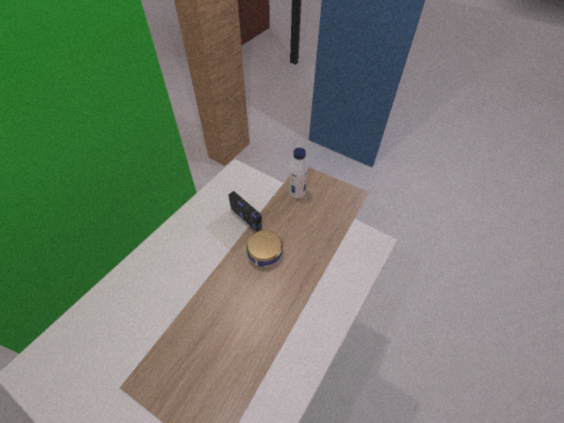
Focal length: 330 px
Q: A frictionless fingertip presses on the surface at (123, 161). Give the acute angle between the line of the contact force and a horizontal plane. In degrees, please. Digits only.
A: 0
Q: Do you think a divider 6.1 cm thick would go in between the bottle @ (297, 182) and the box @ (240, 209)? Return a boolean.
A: true
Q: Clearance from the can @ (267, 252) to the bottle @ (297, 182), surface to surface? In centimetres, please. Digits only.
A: 14.4
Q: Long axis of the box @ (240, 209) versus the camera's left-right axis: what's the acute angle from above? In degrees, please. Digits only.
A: 46
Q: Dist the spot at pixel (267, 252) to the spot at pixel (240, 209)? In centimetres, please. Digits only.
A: 14.1
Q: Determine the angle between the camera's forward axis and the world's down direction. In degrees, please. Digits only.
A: 38
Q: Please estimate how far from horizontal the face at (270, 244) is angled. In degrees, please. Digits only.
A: 0
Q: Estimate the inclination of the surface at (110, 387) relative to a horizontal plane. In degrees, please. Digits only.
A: 0
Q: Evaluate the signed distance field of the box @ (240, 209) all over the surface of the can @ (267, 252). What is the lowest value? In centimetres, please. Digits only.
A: 1.8
